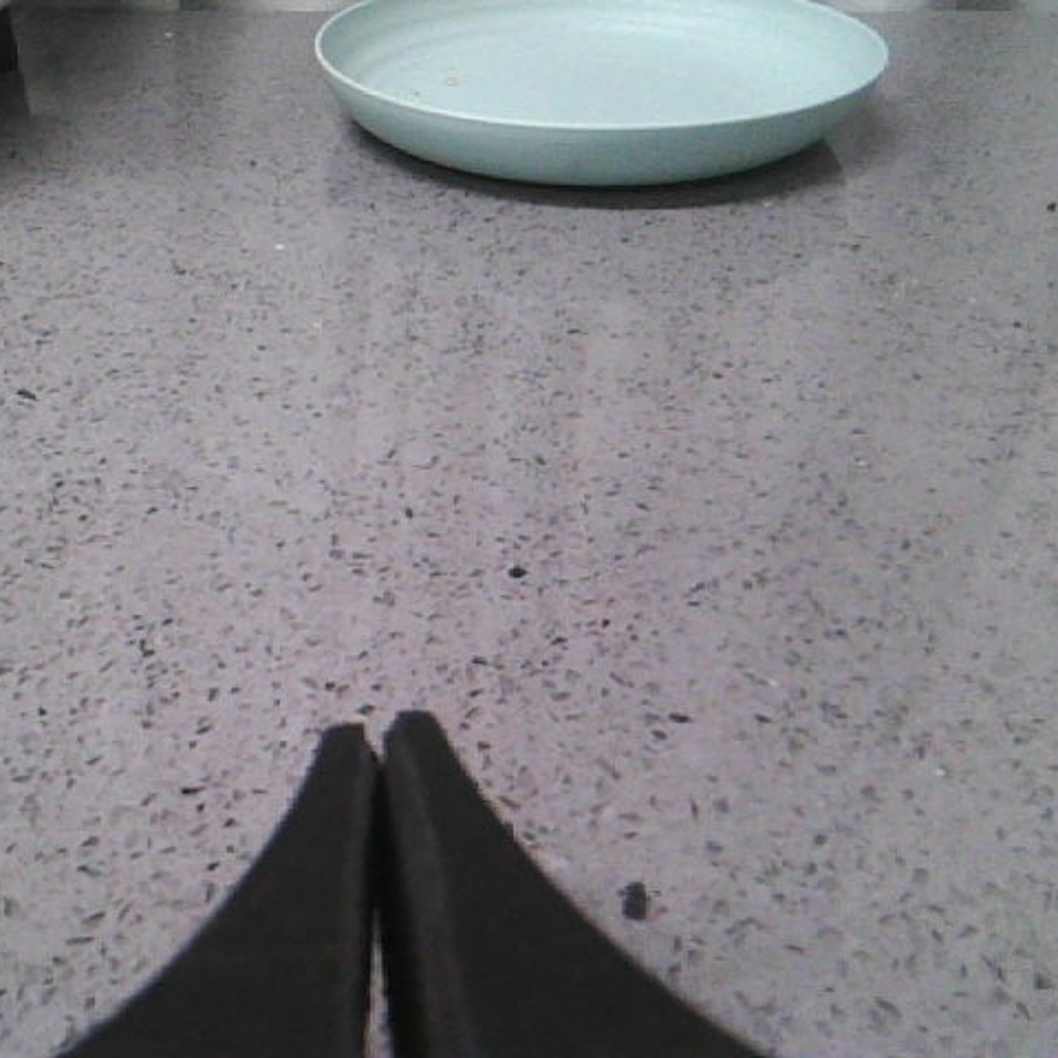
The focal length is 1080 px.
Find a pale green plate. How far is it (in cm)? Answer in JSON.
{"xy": [598, 87], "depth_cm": 42.9}
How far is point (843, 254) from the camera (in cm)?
31.5
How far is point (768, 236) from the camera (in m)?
0.326
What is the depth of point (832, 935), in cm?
14.8
